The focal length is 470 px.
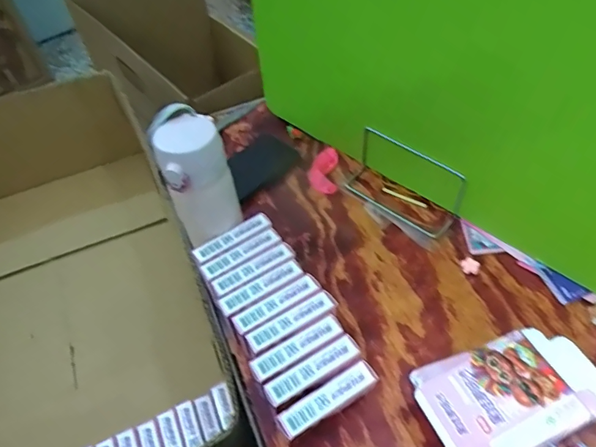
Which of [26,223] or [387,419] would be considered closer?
[387,419]

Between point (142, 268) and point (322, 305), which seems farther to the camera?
point (142, 268)

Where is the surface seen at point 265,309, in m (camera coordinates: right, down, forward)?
(-0.032, 0.086, 0.474)

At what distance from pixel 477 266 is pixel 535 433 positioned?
0.206 metres

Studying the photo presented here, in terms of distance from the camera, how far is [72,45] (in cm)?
200.9

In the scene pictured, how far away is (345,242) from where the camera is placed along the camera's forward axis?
596 mm

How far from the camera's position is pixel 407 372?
48.6 cm

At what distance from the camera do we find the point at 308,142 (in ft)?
2.377

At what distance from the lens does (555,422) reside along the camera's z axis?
1.305ft

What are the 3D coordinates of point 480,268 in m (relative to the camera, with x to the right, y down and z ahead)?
(0.215, 0.053, 0.557)

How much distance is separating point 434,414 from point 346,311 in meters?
0.145

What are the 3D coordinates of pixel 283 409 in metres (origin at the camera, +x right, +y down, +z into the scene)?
(-0.013, 0.162, 0.412)

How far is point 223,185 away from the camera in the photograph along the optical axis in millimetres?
500

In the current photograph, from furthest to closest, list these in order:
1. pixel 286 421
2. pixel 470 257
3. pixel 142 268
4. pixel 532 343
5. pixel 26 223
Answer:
1. pixel 26 223
2. pixel 142 268
3. pixel 470 257
4. pixel 532 343
5. pixel 286 421

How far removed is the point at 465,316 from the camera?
52.2 cm

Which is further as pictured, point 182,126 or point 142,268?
point 142,268

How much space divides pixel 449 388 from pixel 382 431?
81mm

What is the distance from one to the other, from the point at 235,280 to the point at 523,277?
13.00 inches

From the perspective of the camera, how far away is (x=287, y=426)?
15.64 inches

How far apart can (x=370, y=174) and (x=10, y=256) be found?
26.06 inches

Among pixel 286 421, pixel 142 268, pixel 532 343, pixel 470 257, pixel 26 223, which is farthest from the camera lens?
pixel 26 223

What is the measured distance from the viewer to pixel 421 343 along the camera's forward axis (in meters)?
0.505

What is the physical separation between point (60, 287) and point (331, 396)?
2.162 feet
